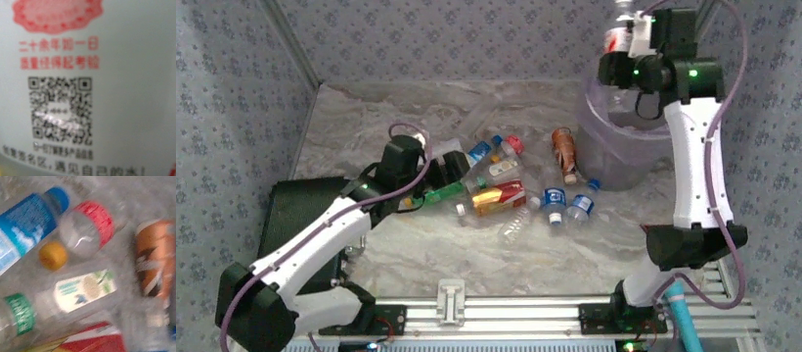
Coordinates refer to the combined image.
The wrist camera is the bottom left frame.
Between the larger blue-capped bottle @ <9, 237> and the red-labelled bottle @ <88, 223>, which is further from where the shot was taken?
red-labelled bottle
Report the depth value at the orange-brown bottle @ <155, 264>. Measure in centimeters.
40.6
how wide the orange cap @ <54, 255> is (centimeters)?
3.0
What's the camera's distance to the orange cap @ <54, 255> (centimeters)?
28.6
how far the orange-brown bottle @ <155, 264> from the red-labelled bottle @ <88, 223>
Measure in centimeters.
14.7
